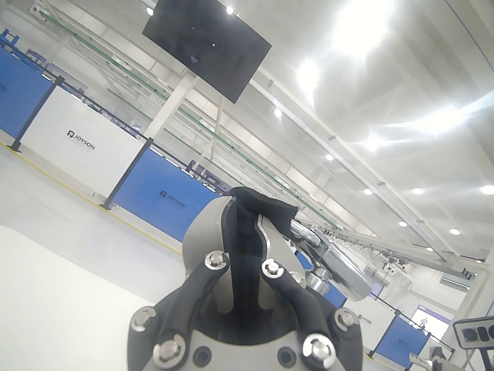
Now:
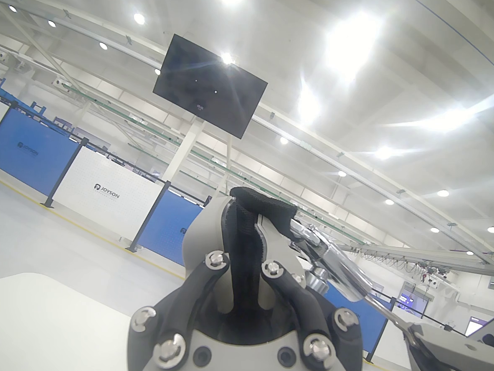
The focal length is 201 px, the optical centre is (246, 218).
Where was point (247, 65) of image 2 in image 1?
[252, 20]
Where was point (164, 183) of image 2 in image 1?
[146, 140]
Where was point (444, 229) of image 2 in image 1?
[411, 224]
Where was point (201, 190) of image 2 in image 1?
[184, 152]
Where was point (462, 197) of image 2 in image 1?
[434, 197]
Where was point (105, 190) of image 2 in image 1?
[80, 139]
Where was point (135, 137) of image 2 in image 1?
[116, 83]
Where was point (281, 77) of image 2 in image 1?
[285, 41]
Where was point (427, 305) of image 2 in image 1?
[382, 289]
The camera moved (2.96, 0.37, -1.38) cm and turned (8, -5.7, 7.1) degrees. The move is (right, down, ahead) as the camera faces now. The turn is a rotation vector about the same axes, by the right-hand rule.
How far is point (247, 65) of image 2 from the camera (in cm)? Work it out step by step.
Same point in image 1: (252, 20)
Lens distortion: too large to triangulate
Depth by eye ≈ 394.9 cm
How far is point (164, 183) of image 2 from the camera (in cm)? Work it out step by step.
Same point in image 1: (146, 140)
Lens distortion: small
Without the rotation = (146, 140) rotated by (-8, 5.7, -7.1) degrees = (167, 184)
Disparity in x = 167 - 164 = 3 px, too small to triangulate
Depth by eye ≈ 317.9 cm
